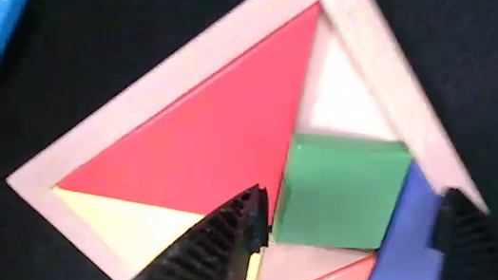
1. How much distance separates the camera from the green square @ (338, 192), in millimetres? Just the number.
137
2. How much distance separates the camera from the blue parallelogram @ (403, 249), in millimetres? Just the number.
151
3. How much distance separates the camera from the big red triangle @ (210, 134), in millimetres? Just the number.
133
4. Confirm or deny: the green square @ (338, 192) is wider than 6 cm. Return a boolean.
false
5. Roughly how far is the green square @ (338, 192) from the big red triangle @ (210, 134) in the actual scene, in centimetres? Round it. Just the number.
4
